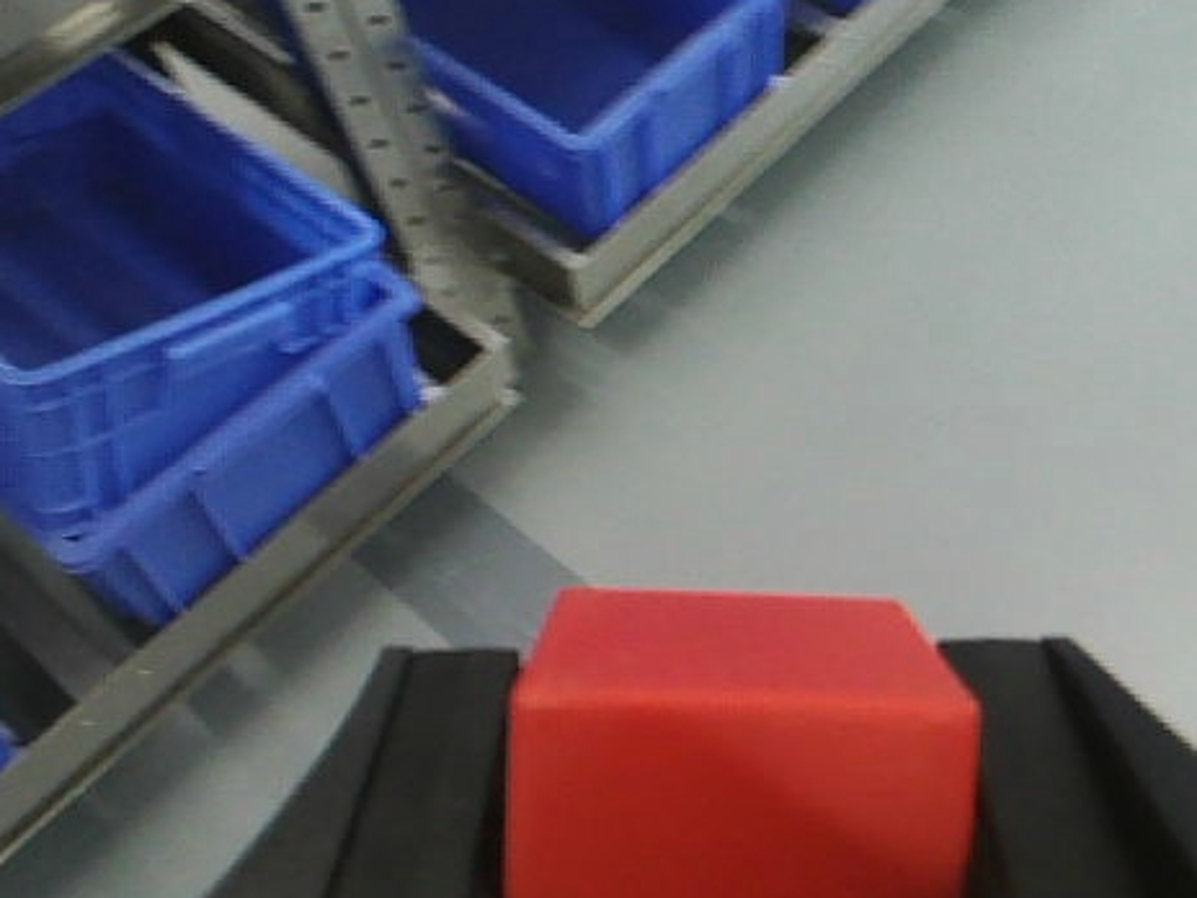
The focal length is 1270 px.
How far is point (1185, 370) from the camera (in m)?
1.466
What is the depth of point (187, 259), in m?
1.263
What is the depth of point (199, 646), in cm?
110.5
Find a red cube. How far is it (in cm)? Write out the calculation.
Location: (741, 772)
Opposite edges: (509, 818), (971, 818)
Apparent size = 971 - 509 = 462 px
Physical size ~ 3.4 cm
Distance from the camera = focal length * physical size / apparent size = 1270 * 3.4 / 462 = 9.3 cm
